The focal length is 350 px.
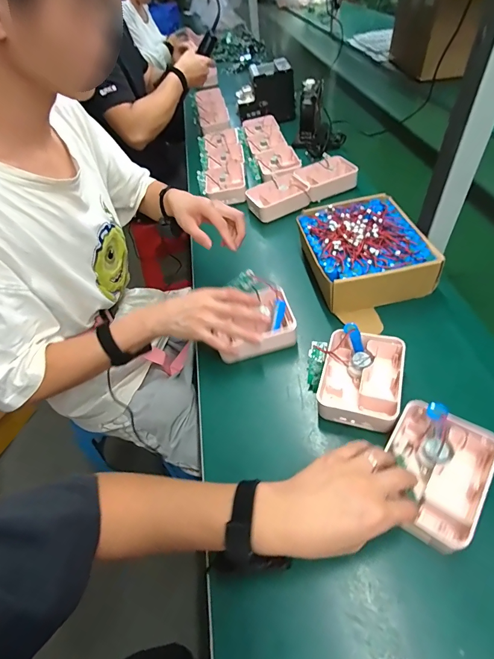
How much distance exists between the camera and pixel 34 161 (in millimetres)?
513

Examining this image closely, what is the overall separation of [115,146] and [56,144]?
0.644ft

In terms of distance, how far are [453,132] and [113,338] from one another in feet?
1.807

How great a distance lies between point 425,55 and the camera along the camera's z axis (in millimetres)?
1200

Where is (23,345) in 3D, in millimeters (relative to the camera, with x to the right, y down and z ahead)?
(-320, 23, 501)

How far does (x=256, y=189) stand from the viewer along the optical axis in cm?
83.3

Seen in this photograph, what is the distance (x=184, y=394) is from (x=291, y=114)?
0.940 meters

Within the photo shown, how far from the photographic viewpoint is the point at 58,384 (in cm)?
52.3

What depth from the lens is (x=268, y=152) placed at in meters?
0.947

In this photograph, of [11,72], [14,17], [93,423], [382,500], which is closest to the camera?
[382,500]

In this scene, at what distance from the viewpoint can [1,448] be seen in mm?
1198

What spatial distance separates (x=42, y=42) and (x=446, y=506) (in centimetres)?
66.3

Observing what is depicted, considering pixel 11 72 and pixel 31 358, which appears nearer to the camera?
pixel 11 72

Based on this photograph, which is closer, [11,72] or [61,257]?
[11,72]

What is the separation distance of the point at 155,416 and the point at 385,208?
574 mm

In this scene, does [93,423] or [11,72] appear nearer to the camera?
[11,72]

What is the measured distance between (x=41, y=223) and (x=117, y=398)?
1.114 feet

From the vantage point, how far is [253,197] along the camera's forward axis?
83.3cm

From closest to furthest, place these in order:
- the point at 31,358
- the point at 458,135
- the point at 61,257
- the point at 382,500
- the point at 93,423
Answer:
the point at 382,500 → the point at 458,135 → the point at 31,358 → the point at 61,257 → the point at 93,423

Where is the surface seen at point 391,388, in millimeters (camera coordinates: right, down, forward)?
(193, 80, 469)

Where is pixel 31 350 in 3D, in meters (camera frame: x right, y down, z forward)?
(-0.311, 0.031, 0.504)

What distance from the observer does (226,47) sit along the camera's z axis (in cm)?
176.4

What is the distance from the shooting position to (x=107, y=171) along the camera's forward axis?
0.698 metres
